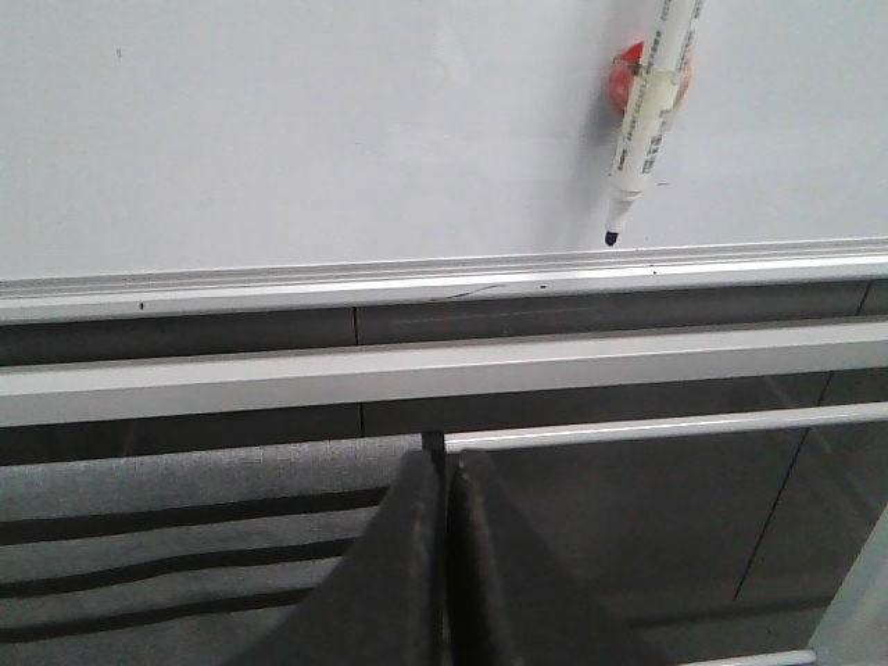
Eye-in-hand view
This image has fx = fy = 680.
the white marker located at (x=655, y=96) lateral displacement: 2.9 inches right
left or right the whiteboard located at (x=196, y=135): left
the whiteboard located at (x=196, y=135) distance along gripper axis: 6.1 inches
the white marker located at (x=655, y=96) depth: 9.1 inches
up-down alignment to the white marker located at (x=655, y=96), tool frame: 2.2 inches up
